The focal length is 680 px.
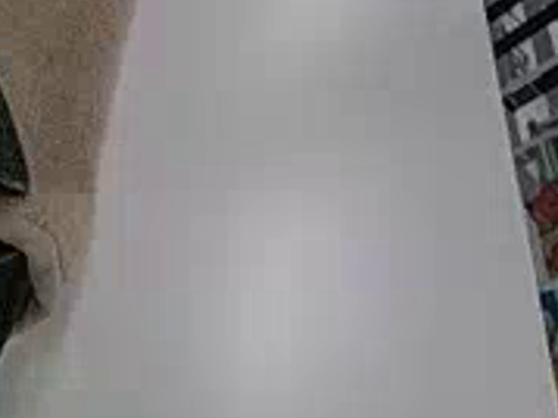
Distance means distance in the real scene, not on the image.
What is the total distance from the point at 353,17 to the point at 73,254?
0.348m

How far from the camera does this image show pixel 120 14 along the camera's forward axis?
0.317m

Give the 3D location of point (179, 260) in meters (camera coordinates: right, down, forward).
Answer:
(-0.042, 0.022, 0.283)

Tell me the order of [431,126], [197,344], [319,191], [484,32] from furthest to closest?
[484,32] > [431,126] > [319,191] > [197,344]

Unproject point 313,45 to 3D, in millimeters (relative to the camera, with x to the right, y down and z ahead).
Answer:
(22, -109, 453)

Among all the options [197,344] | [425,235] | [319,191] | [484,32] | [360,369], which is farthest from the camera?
[484,32]

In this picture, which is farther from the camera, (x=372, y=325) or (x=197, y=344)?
(x=372, y=325)

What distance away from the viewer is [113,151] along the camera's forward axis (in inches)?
11.23

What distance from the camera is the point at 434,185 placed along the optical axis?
482 mm

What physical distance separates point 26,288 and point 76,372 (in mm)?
38

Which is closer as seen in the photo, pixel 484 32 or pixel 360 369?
pixel 360 369

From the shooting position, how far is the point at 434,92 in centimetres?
56.1

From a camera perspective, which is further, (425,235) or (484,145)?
(484,145)

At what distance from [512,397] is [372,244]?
13.7cm

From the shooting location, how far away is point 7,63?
25.8 cm

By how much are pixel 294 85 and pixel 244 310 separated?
168mm

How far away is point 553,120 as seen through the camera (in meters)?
2.977

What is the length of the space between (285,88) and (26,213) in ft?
0.715

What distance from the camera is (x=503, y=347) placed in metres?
0.442

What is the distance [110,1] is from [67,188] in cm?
11.1

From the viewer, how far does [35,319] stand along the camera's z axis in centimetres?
21.5

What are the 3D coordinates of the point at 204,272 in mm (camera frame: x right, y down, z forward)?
(-32, 27, 290)

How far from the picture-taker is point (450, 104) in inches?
22.61
